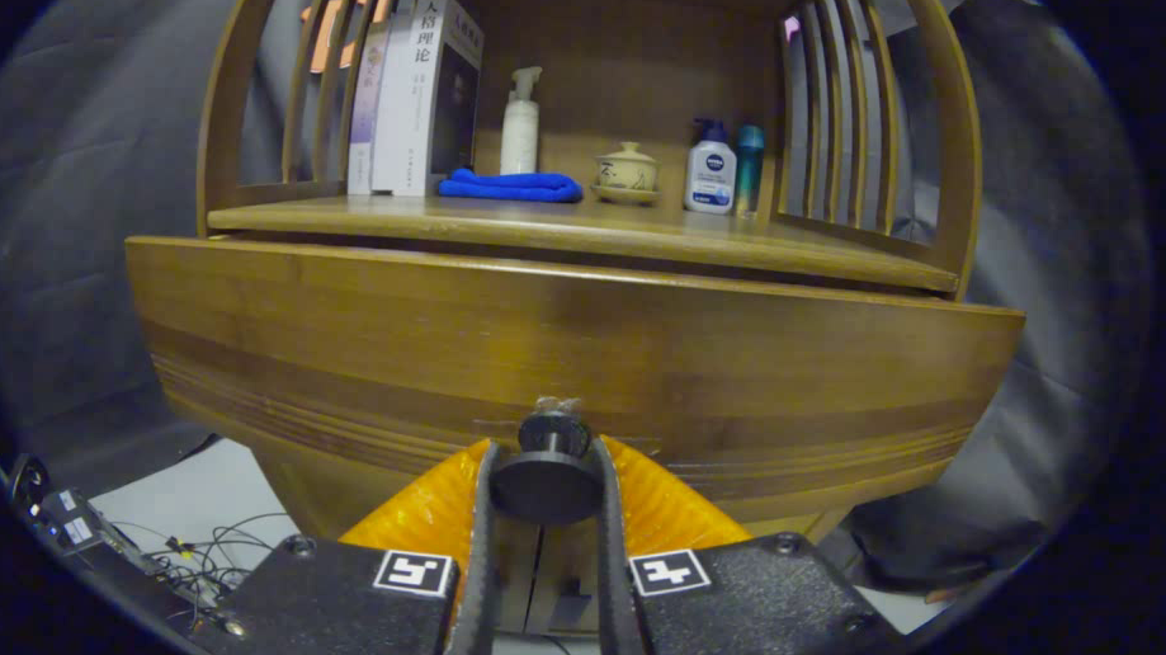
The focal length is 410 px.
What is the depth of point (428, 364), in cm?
14.5
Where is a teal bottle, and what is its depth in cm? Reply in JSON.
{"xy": [750, 166], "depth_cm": 47.2}
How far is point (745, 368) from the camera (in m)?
0.14
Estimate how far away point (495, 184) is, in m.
0.39
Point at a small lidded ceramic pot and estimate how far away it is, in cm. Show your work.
Location: (627, 170)
Endpoints: (597, 170), (658, 175)
Size in the image = sqrt((658 - 597)^2 + (175 - 170)^2) = 61 px
True size: about 7.1 cm
Depth = focal length * true size / size in the image = 410 * 7.1 / 61 = 47.7 cm
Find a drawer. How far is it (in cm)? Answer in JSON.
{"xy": [566, 357], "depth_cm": 13.9}
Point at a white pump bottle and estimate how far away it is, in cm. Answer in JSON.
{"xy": [520, 125], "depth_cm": 46.0}
